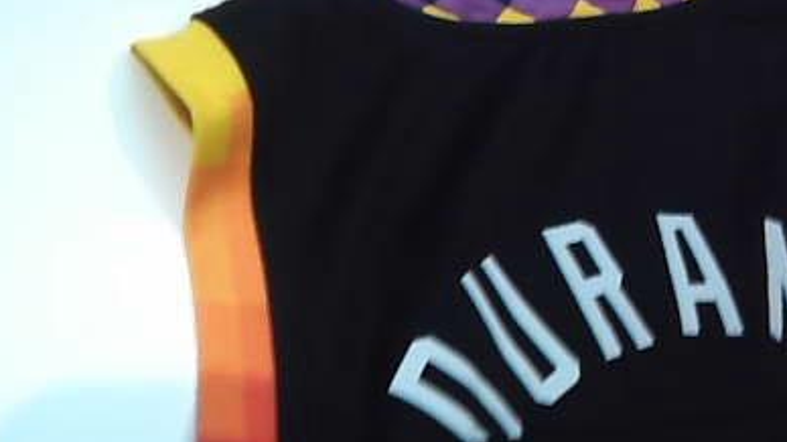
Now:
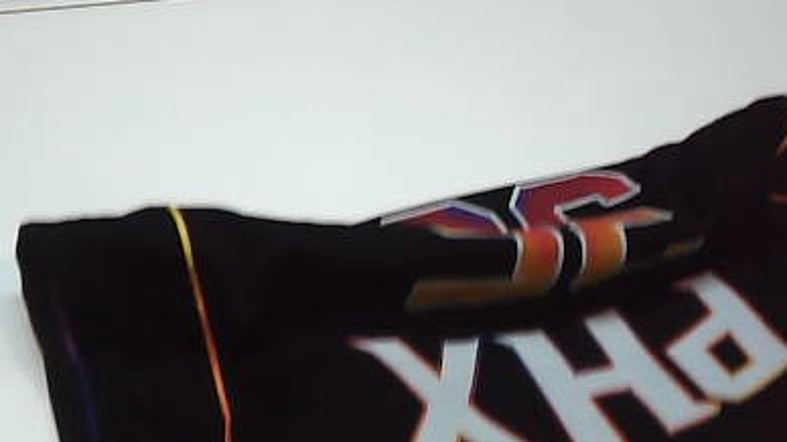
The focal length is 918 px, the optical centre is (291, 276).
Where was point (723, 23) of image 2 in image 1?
out of view
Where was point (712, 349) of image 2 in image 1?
out of view
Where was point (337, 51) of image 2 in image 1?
out of view
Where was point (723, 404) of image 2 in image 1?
out of view
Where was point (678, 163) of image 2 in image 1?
out of view
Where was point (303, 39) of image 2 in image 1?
out of view
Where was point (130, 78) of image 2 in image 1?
out of view
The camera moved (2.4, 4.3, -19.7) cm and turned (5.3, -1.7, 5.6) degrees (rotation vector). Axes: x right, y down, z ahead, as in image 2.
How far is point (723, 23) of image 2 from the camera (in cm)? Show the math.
In image 1: out of view, so can't triangulate
Estimated depth: about 61.7 cm
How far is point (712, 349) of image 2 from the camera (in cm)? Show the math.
In image 1: out of view, so can't triangulate
Estimated depth: about 44.8 cm
